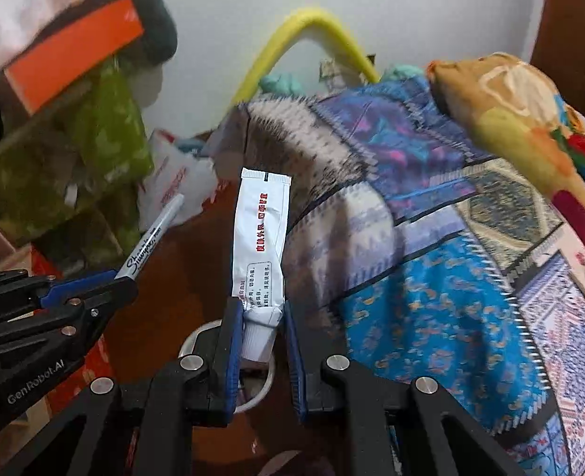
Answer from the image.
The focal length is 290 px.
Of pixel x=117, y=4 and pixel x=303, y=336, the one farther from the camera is pixel x=117, y=4.
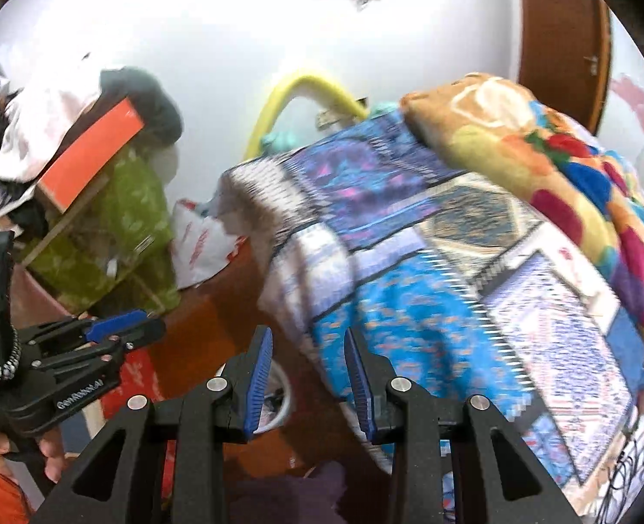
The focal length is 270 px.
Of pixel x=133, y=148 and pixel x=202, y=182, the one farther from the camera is pixel x=202, y=182.
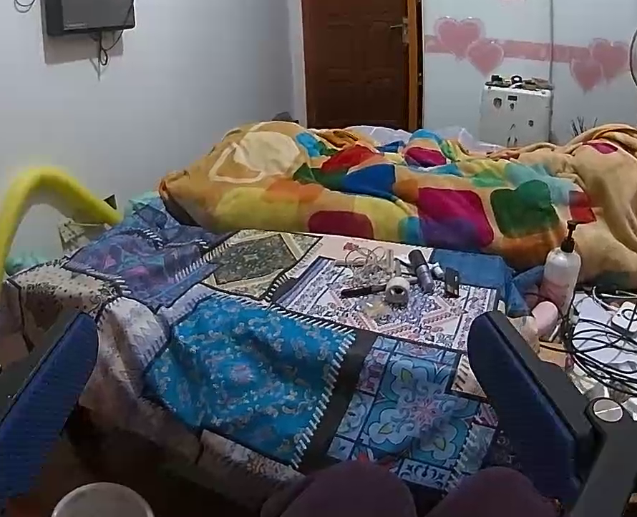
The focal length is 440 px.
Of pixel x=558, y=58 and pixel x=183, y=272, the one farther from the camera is pixel x=558, y=58.
